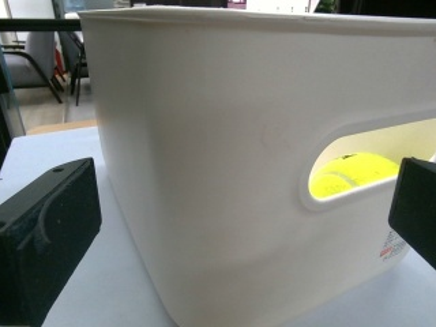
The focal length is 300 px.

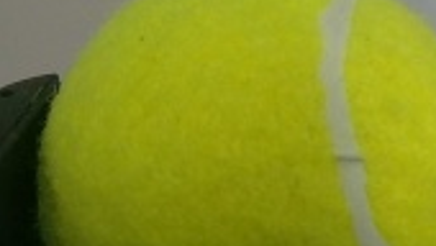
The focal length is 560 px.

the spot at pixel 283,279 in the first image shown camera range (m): 0.14
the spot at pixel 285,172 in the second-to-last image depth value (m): 0.10
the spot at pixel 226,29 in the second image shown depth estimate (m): 0.07
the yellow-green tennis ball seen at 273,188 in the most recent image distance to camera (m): 0.07
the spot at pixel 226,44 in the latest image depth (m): 0.07
